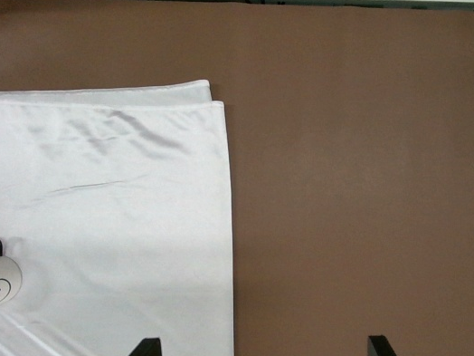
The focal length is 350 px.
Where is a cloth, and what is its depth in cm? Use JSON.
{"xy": [115, 228], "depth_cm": 62.5}
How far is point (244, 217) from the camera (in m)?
0.63
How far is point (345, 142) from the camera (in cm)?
62.9
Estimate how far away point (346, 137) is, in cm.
62.8
